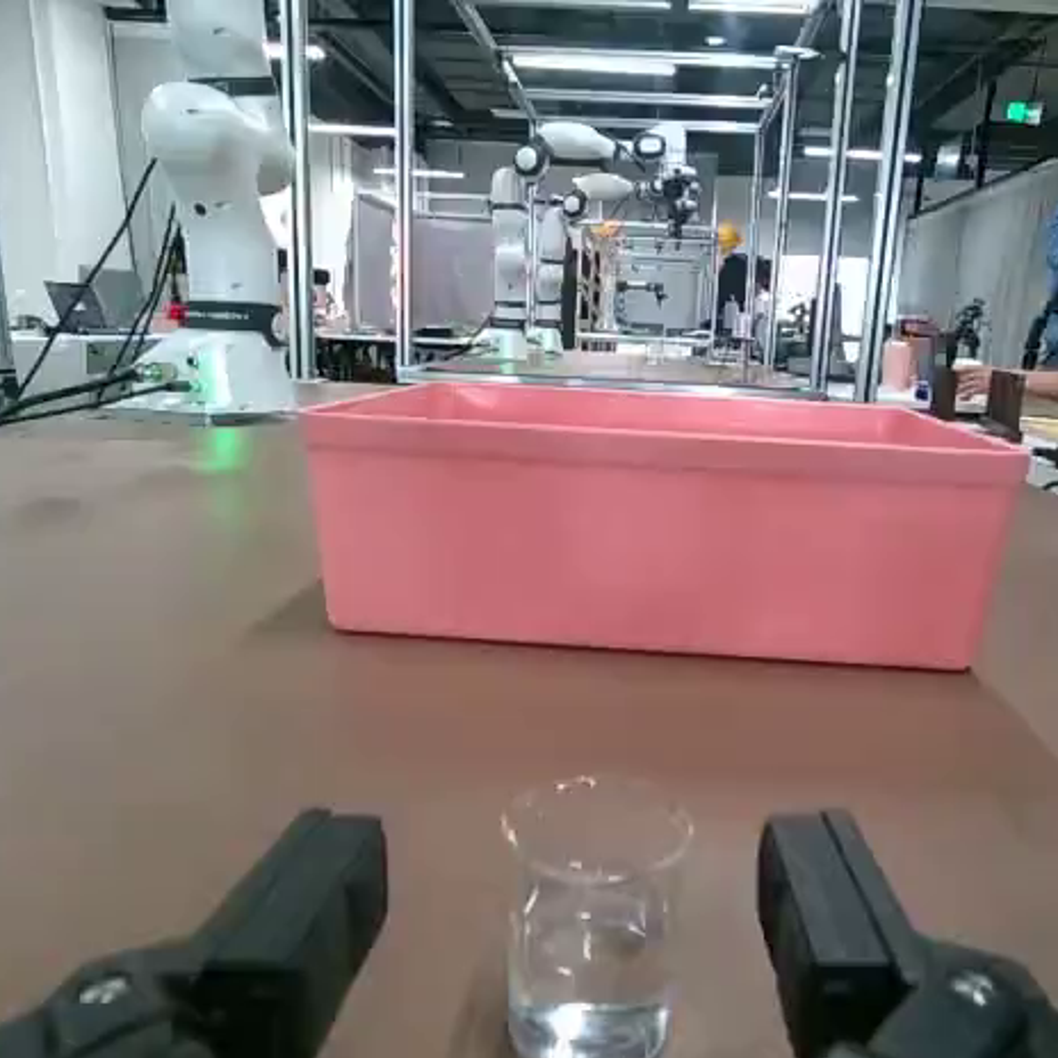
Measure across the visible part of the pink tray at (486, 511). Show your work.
Actual size: about 30.0 cm
Edge pixels: (312, 499), (1002, 543)
Size in pixels = sqrt((1002 - 312)^2 + (543 - 499)^2) = 691 px
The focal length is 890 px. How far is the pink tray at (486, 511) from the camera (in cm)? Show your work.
Distance from the camera = focal length * actual size / size in pixels = 890 * 30.0 / 691 = 38.6 cm
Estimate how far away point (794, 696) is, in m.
0.367
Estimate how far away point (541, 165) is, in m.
2.808
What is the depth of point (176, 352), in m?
1.098
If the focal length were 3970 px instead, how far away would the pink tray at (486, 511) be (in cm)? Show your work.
Distance from the camera = focal length * actual size / size in pixels = 3970 * 30.0 / 691 = 172.4 cm
